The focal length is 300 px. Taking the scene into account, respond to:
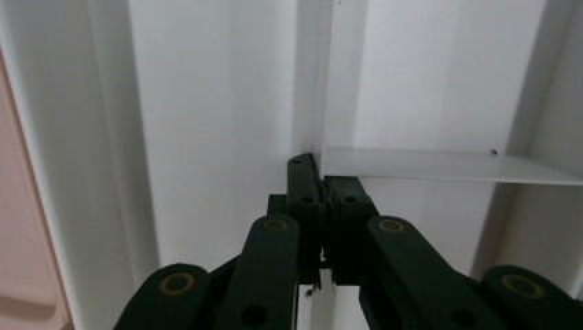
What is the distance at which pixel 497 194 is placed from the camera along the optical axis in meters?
0.113

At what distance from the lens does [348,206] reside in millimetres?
72

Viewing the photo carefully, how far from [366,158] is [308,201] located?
0.029 meters

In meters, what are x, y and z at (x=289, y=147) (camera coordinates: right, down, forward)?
(0.000, -0.006, 0.113)

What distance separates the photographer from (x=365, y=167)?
0.298 feet

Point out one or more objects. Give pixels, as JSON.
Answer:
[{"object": "cross wall", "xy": [442, 165]}, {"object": "thin white divider", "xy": [323, 83]}]

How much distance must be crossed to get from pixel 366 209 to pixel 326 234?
13 millimetres

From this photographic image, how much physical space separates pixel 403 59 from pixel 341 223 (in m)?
0.062

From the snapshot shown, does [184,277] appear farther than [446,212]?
No

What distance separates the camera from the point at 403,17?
9.6 centimetres

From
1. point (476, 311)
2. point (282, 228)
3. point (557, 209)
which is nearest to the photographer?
point (476, 311)

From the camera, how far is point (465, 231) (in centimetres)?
11.2

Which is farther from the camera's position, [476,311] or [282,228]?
[282,228]

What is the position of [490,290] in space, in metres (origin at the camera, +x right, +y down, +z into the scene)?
(0.036, 0.023, 0.052)

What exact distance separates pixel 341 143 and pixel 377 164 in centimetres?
1.7

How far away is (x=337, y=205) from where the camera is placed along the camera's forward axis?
7.5cm

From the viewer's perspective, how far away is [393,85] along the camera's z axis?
103 mm

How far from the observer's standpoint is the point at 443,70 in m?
0.101
